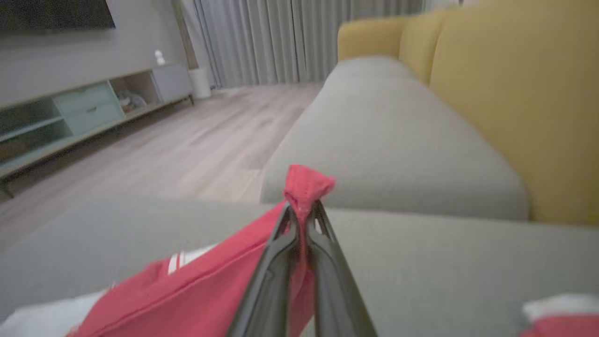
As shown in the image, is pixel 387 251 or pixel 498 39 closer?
pixel 387 251

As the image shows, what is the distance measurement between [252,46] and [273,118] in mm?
1931

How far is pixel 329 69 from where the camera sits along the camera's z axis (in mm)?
3247

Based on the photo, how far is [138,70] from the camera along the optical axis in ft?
6.805

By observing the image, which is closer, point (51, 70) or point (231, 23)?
point (51, 70)

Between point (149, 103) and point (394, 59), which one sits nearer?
point (394, 59)

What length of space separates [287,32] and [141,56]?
1815 mm

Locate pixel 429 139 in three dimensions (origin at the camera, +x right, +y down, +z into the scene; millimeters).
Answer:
(316, -118, 561)

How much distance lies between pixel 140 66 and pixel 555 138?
3252mm

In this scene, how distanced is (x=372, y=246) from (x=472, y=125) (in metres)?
0.675

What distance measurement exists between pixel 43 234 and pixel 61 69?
7.457ft

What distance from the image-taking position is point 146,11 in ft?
8.081

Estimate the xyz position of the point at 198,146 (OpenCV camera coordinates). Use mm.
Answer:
(-734, -298, 1666)

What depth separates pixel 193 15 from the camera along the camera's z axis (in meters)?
3.162

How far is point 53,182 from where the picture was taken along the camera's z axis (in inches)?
57.05

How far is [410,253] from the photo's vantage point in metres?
0.271

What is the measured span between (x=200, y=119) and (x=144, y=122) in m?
0.662

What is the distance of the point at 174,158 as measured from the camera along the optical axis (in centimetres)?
153.9

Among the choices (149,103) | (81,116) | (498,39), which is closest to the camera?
(498,39)

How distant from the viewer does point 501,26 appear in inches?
23.59

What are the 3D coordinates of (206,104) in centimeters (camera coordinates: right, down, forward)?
(-114.6, -102.6, 281.7)

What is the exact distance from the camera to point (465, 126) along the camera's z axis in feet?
2.087

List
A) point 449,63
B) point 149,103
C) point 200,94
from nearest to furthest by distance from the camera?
point 449,63 → point 149,103 → point 200,94
